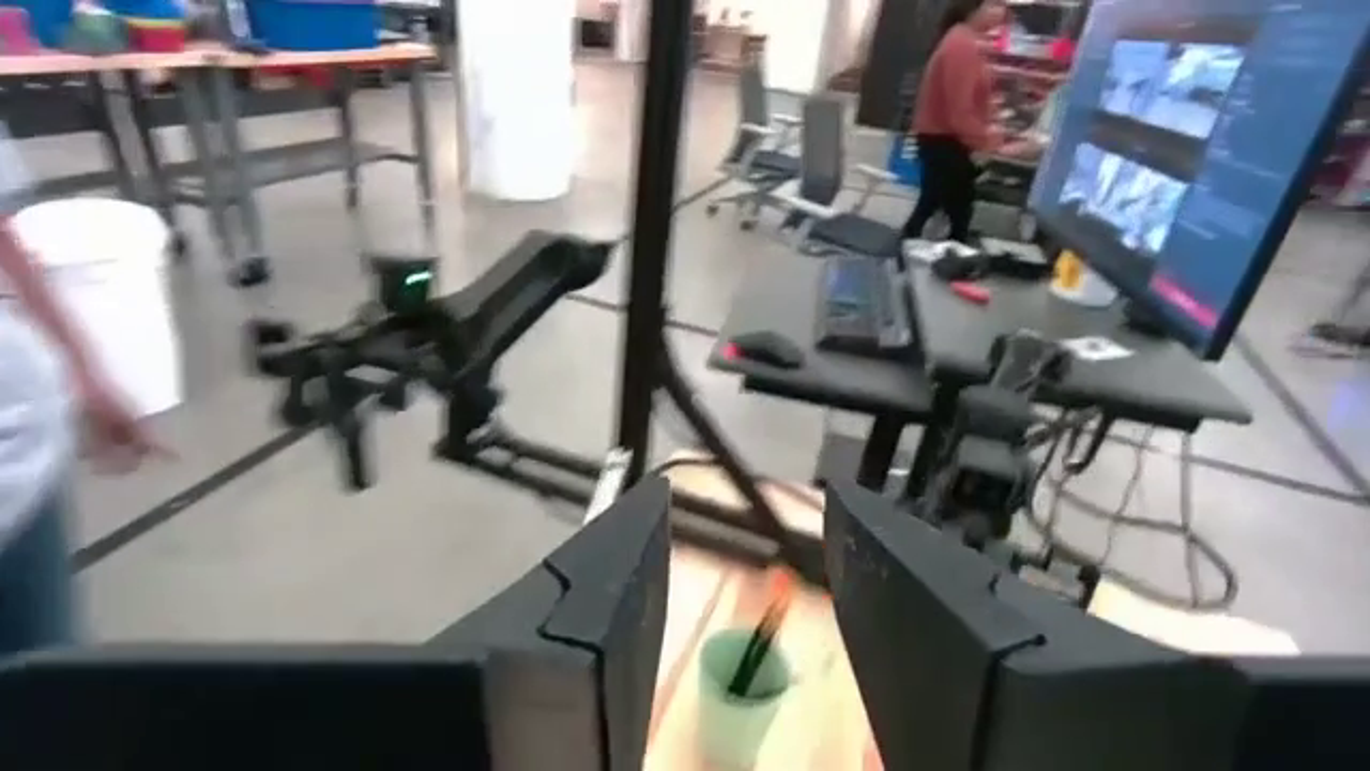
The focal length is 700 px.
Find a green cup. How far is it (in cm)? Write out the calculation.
Position in the image: (735, 716)
Edges: (701, 699), (780, 699)
Apparent size = 780 − 701 = 79 px
Actual size ≈ 6.3 cm
Depth = focal length × actual size / apparent size = 700 × 6.3 / 79 = 55.8 cm
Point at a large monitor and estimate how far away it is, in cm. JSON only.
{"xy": [1214, 82], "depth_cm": 84.6}
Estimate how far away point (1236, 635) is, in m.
0.79
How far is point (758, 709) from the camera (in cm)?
53.9
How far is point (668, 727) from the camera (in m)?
0.63
